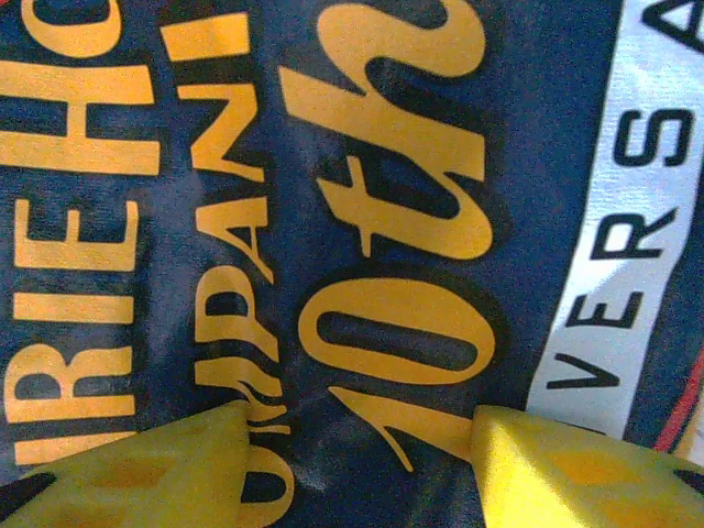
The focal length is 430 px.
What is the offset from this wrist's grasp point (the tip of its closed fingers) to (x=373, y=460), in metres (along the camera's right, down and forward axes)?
(0.003, 0.008, 0.002)

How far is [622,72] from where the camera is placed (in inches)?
2.94

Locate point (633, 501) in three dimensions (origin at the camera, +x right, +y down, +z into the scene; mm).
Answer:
(38, 31, 58)

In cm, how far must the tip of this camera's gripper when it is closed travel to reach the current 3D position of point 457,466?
2.3

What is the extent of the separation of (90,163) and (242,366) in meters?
0.050

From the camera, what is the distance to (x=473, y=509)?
0.096 m

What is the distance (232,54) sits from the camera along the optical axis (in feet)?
0.255

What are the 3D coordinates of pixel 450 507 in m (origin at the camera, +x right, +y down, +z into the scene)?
(0.022, 0.054, 0.096)

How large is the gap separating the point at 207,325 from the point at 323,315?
24 mm

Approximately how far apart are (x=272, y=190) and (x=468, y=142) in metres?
0.038

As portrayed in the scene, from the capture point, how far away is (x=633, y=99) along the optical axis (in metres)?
0.075

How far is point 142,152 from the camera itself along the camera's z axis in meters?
0.082

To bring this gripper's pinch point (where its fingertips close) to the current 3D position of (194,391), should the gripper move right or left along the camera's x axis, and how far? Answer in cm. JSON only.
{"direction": "left", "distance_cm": 3.5}

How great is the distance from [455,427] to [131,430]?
0.227ft

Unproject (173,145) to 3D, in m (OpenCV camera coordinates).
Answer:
(-0.035, -0.023, 0.082)

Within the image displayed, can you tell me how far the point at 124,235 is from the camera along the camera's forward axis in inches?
3.32

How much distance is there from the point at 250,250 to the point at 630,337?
0.078 meters

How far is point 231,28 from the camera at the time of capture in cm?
7.7

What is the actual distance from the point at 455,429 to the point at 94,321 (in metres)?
0.079

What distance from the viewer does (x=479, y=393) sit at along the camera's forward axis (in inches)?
3.54

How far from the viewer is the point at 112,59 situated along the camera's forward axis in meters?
0.079
